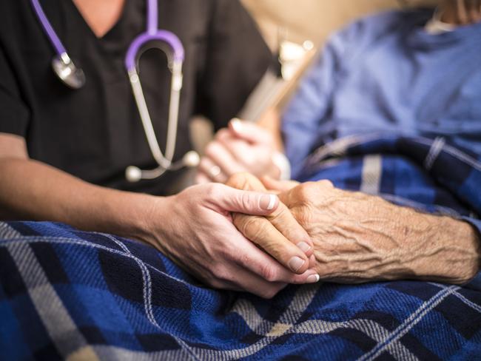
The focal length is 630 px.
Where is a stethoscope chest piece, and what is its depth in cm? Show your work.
Location: (68, 72)
Edges: (55, 57), (81, 86)
Size in pixels = sqrt((81 - 55)^2 + (86 - 57)^2) = 39 px
Physical size: about 5.0 cm
Depth = focal length * physical size / size in pixels = 630 * 5.0 / 39 = 80.8 cm
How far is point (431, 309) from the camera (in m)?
0.635
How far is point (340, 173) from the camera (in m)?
0.850
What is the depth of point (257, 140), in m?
0.884
